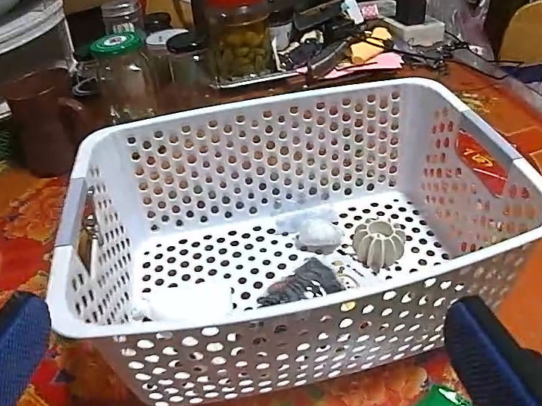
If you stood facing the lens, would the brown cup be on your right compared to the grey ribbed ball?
yes
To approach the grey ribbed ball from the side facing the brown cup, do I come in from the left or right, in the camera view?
left
